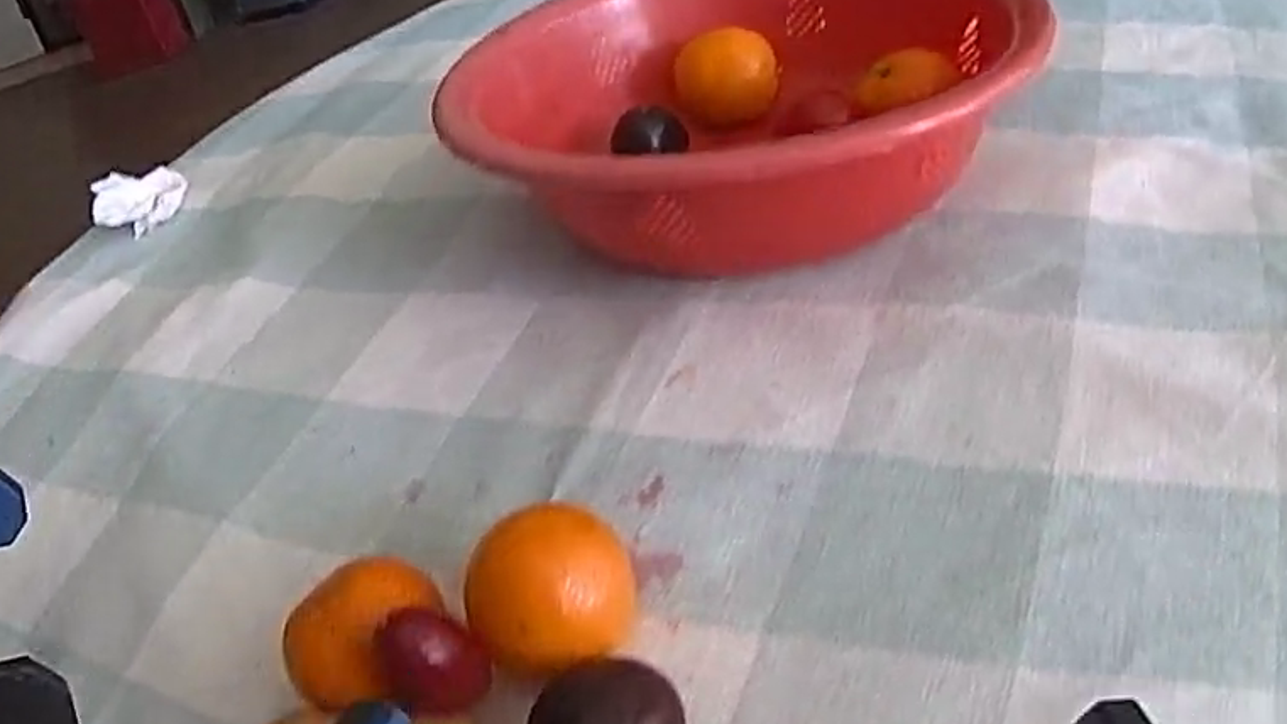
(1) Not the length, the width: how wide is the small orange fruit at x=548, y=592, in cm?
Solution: 3.5 centimetres
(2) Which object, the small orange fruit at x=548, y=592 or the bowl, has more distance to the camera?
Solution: The bowl
